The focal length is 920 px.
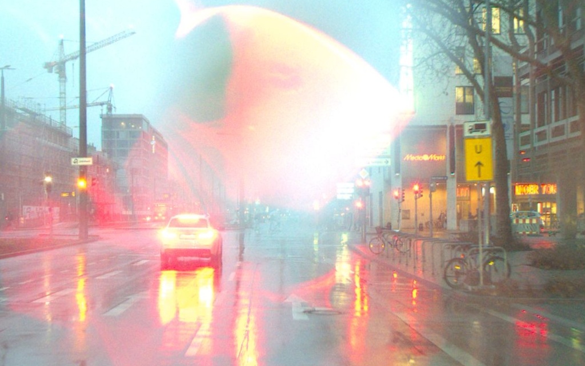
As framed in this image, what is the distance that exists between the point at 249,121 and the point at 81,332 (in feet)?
46.9

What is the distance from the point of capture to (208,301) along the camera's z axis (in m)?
28.9

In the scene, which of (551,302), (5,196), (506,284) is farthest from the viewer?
(5,196)

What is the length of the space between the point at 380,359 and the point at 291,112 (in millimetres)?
13944

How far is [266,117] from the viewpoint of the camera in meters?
51.4

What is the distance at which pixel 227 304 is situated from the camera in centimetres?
2886

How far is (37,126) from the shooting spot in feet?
164

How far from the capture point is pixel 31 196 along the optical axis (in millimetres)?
49952

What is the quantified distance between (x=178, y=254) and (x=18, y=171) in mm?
23780

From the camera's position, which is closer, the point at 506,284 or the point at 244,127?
the point at 506,284

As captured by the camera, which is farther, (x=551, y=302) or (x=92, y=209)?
(x=92, y=209)

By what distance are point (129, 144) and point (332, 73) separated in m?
11.8

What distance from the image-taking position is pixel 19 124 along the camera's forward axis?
49650 mm

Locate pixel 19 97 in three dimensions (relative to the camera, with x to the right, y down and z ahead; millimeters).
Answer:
(-14633, -4347, 49852)

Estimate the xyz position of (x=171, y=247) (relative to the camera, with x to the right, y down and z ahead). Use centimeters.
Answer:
(-377, 194, 2888)

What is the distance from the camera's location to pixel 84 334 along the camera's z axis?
50178mm

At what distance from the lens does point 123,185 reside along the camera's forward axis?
167 ft

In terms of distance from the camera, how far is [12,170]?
49596 millimetres

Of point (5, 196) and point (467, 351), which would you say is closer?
point (467, 351)

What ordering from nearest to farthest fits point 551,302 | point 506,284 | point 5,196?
1. point 551,302
2. point 506,284
3. point 5,196

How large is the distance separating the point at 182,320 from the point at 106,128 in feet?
78.8

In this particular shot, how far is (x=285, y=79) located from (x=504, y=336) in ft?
108

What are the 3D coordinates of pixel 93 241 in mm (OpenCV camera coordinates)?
(-10853, 3027, 50618)
